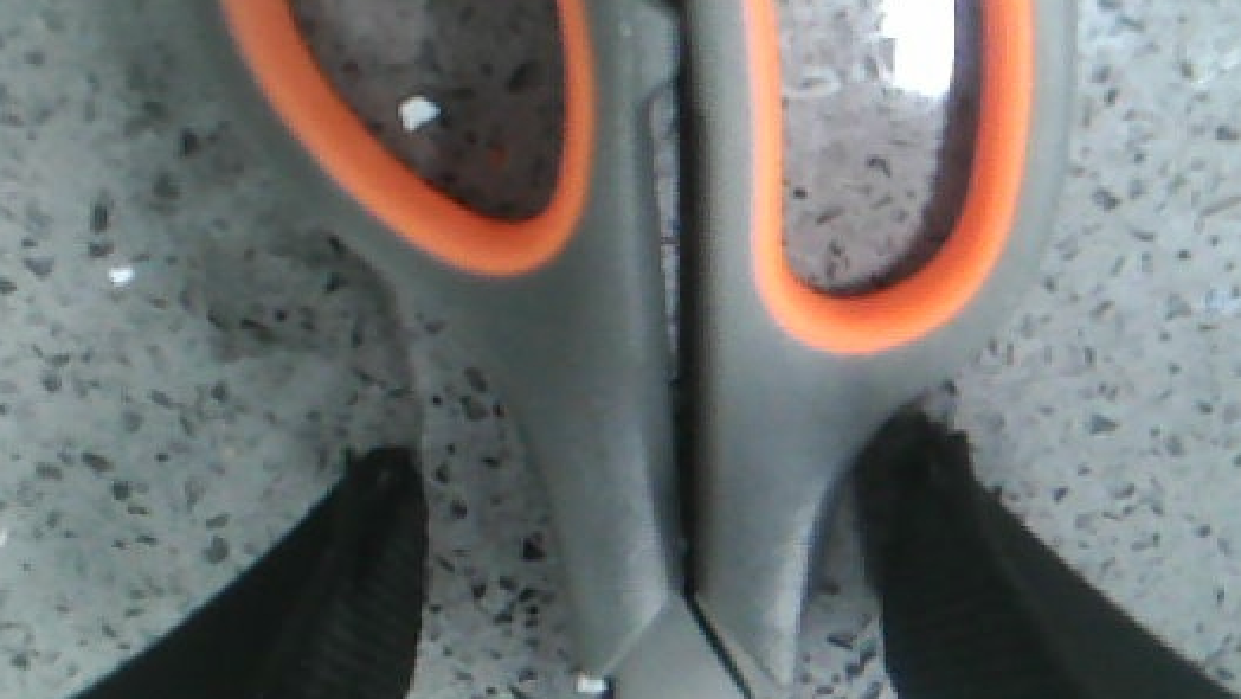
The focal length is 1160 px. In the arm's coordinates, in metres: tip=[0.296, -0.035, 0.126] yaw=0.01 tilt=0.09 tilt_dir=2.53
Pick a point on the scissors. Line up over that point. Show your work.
Scissors: pixel (794, 370)
Where the gripper would land: (658, 538)
Offset right in the image ≈ 0.012 m
Offset up in the image ≈ 0.019 m
Image right, in the arm's axes = (cos(yaw), sin(yaw)) = (cos(0.01), sin(0.01)) = (1.000, 0.010)
Image up, in the arm's axes = (-sin(yaw), cos(yaw)) = (-0.010, 1.000)
Move = offset right × image right + offset up × image up = 0.012 × (1.000, 0.010) + 0.019 × (-0.010, 1.000) = (0.012, 0.019) m
Goal = tip + move = (0.296, -0.035) + (0.012, 0.019) = (0.308, -0.016) m
Distance to move = √(0.012² + 0.019²) = 0.022 m
Already lined up (within 0.02 m)? 0.022 ≥ 0.02, so no
